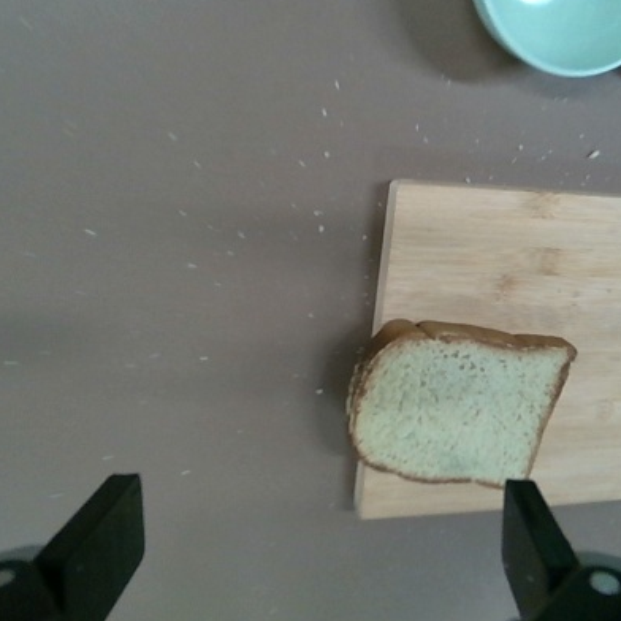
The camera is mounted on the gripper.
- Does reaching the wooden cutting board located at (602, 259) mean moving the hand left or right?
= right
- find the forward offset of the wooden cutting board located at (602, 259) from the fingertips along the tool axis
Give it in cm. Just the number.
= 25.2
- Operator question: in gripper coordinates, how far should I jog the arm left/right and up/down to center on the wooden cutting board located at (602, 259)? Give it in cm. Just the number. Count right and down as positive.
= (17.1, -3.8)
